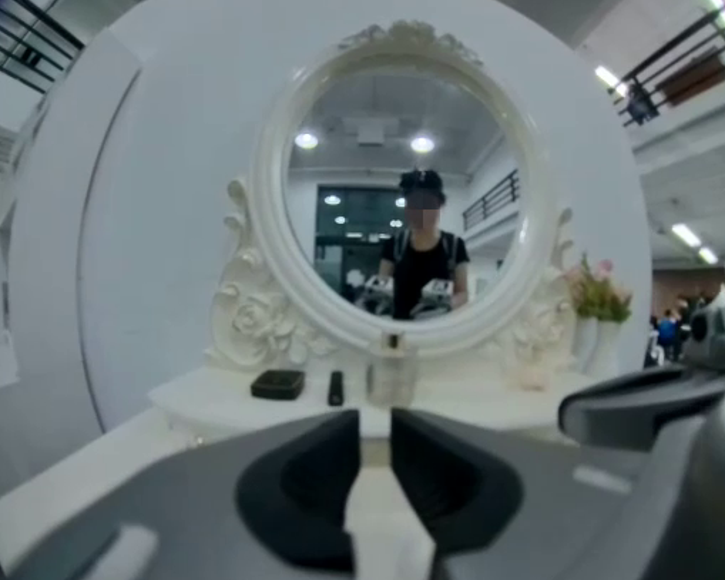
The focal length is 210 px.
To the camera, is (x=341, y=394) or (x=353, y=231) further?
(x=353, y=231)

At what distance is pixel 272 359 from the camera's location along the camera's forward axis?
320mm

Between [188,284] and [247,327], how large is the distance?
19.2 centimetres

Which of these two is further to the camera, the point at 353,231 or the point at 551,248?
the point at 353,231

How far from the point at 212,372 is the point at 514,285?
1.709ft

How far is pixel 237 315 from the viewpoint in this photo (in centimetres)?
30.7

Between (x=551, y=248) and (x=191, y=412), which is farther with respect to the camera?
(x=551, y=248)

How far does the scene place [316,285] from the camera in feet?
1.02

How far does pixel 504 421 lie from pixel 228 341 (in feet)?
1.37

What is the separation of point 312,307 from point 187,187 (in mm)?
394

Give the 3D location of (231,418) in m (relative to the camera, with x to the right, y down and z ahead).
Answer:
(-0.152, 0.145, 0.202)

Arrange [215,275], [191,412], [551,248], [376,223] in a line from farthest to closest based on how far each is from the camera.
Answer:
[376,223]
[215,275]
[551,248]
[191,412]

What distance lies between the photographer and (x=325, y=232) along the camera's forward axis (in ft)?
13.70

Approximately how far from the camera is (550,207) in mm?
300

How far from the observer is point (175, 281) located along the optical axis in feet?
1.20

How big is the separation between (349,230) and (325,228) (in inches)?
19.35

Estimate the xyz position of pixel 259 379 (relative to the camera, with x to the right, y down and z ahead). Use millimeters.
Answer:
(-143, 123, 268)

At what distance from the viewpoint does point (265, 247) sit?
1.013ft

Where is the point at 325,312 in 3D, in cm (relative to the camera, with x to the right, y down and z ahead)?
(-5.4, 3.3, 30.8)

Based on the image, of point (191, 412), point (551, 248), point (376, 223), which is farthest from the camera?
point (376, 223)

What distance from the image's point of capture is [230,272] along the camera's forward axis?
32.1 cm

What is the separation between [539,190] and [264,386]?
1.816 ft

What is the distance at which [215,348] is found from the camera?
12.71 inches
